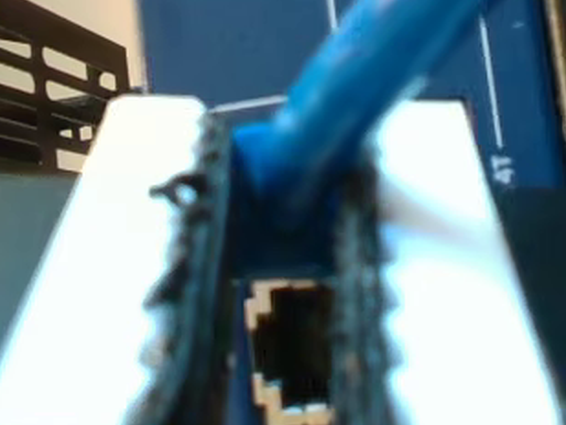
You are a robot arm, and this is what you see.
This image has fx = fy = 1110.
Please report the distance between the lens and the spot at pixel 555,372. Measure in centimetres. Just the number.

6.8

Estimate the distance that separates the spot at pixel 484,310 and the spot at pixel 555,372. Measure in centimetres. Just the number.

0.7

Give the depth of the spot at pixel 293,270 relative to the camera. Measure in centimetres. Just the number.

10.6

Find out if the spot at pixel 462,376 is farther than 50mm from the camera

Yes.

